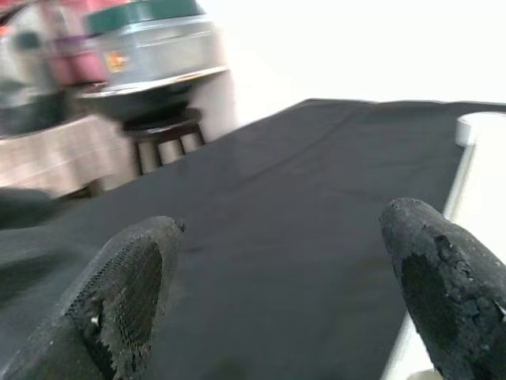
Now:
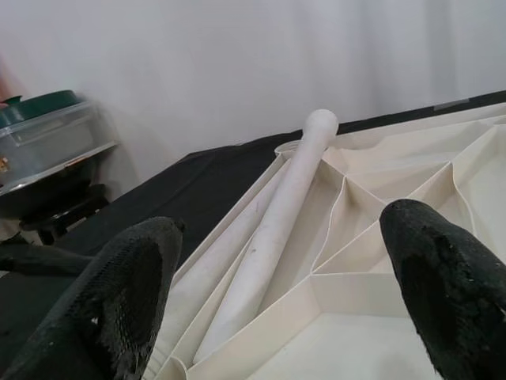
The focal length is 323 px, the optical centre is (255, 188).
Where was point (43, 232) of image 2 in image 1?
[137, 143]
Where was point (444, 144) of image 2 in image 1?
out of view
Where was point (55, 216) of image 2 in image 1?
[150, 131]
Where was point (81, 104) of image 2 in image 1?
[204, 16]
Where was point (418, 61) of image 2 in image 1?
out of view
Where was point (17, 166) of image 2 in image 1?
[133, 68]
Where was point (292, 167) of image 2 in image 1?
out of view
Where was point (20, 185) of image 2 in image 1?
[130, 89]
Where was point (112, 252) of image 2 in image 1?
on the gripper
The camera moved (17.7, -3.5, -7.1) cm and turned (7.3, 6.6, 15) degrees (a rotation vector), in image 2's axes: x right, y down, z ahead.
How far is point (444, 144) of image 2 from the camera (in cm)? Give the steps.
Same point in image 1: out of view, so can't triangulate
Estimated depth ≈ 35.4 cm
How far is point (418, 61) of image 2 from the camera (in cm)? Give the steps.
Same point in image 1: out of view, so can't triangulate
Estimated depth ≈ 55.7 cm
